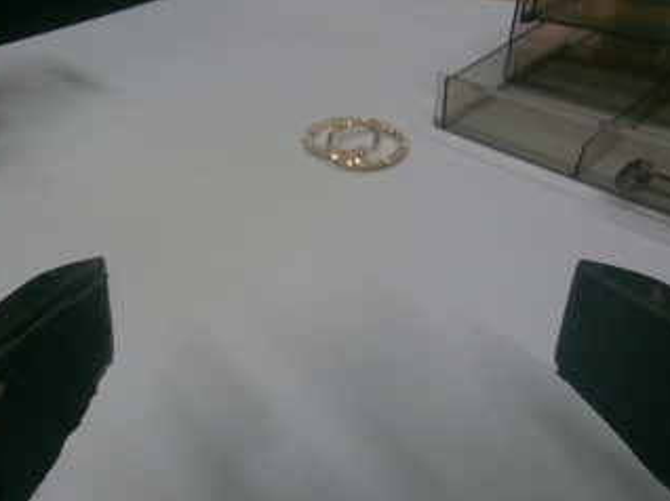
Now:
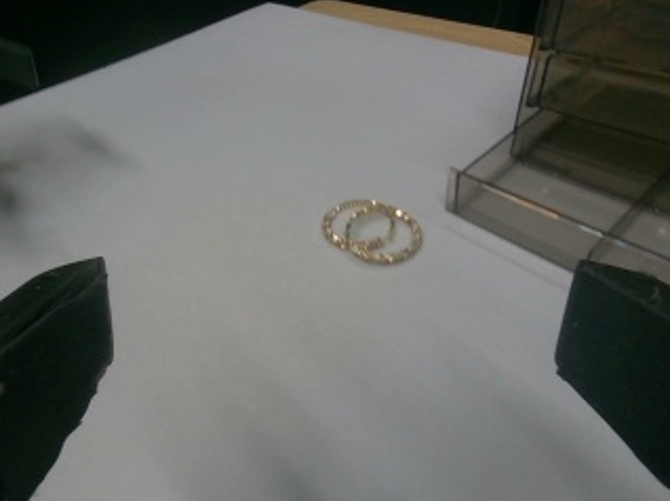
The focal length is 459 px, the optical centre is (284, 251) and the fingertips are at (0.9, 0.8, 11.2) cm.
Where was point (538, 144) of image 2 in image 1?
[532, 69]
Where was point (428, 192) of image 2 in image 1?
[414, 111]
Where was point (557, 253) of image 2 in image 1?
[549, 160]
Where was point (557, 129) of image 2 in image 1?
[552, 54]
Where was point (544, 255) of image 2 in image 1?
[536, 162]
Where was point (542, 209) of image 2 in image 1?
[534, 102]
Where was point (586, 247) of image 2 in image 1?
[582, 140]
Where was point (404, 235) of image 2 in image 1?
[388, 145]
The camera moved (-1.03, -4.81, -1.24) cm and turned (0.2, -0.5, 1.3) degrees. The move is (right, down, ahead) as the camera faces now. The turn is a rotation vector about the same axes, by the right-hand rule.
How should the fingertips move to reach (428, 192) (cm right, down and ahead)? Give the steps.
In image 1: (414, 111)
Lens distortion: small
With the camera's turn undone = (414, 111) rotated by (-0.2, 0.5, -1.3) degrees = (415, 109)
Shift in y = 109 - 192 = -83 px
Pixels from centre = 109 - 251 = -142 px
Depth = (focal length · move down - pixels from centre · move ahead) / shift = (459 · (-4.81) - (-142) · (-1.24)) / (-83) = (-2207.79 - 176.08) / (-83) = -2383.87 / (-83) = 28.7 cm
Right of the camera = (x - centre x) · depth / focal length = (428 - 284) · 28.7 / 459 = 9.0 cm
Down from the camera = (y - centre y) · depth / focal length = (192 - 251) · 28.7 / 459 = -3.7 cm
Offset = (right, down, depth) - fingertips = (9.0, -3.7, 28.7) - (0.9, 0.8, 11.2) = (8.1, -4.5, 17.5) cm
If I closed now, would that point be between the fingertips? no
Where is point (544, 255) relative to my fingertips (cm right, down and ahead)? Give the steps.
In image 1: (536, 162)
Lens distortion: small
With the camera's turn undone = (536, 162) rotated by (-0.2, 0.5, -1.3) degrees = (539, 157)
Shift in y = 157 - 255 = -98 px
Pixels from centre = 157 - 251 = -94 px
Depth = (focal length · move down - pixels from centre · move ahead) / shift = (459 · (-4.81) - (-94) · (-1.24)) / (-98) = (-2207.79 - 116.56) / (-98) = -2324.35 / (-98) = 23.7 cm
Right of the camera = (x - centre x) · depth / focal length = (544 - 284) · 23.7 / 459 = 13.4 cm
Down from the camera = (y - centre y) · depth / focal length = (255 - 251) · 23.7 / 459 = 0.2 cm
Offset = (right, down, depth) - fingertips = (13.4, 0.2, 23.7) - (0.9, 0.8, 11.2) = (12.5, -0.6, 12.5) cm
If I closed now, would that point be between the fingertips? no
